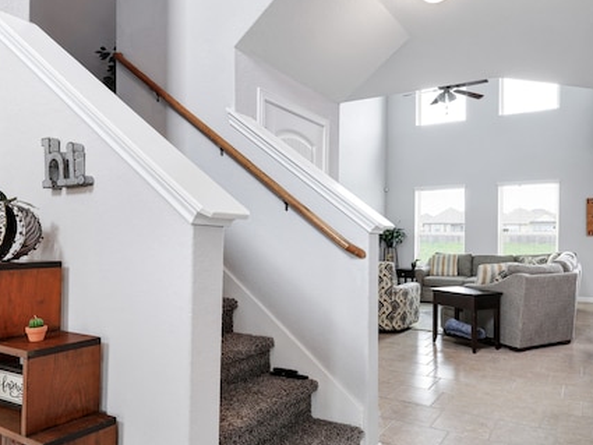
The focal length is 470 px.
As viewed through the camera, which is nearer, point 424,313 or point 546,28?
point 546,28

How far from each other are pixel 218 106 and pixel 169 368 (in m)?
2.18

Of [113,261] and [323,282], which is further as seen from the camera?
[323,282]

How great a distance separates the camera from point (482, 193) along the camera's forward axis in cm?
929

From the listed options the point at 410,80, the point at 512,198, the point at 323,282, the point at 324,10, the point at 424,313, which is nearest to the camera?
the point at 323,282

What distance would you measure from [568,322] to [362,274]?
3.92 meters

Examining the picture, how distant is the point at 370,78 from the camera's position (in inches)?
176

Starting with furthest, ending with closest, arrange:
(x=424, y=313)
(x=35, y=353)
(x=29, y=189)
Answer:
(x=424, y=313) > (x=29, y=189) > (x=35, y=353)

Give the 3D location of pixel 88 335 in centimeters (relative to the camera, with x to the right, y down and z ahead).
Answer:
(-69, 38, 160)

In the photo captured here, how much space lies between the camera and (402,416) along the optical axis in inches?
120

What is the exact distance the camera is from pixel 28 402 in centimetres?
138

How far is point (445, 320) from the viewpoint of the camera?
555 centimetres

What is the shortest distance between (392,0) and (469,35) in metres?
0.76

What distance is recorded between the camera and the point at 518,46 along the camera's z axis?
382 cm

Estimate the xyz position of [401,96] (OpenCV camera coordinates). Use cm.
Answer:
(233, -277, 1037)

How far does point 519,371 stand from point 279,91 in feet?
10.4

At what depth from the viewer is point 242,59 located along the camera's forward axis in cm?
322

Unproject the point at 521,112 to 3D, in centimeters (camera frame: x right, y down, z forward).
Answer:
(438, -214, 898)

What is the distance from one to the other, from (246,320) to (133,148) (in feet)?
5.12

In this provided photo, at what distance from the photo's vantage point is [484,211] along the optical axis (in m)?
9.25

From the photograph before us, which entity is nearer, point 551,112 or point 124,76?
point 124,76

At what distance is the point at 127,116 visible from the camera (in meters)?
1.64

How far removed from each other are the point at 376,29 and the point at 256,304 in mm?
2434
